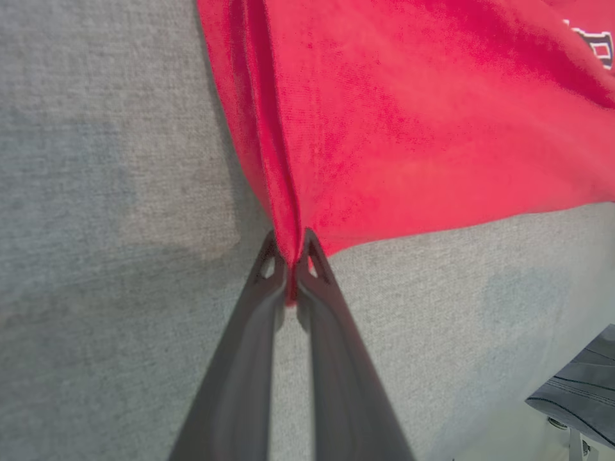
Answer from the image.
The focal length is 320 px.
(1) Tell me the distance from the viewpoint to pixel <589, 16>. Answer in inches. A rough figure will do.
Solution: 8 in
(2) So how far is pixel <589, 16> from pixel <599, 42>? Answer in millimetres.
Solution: 21 mm
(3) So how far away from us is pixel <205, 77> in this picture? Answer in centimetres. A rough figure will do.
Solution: 9 cm
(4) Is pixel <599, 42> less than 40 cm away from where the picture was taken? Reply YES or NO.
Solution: YES
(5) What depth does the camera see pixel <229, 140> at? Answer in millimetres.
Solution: 98 mm
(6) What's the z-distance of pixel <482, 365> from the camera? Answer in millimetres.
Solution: 206 mm
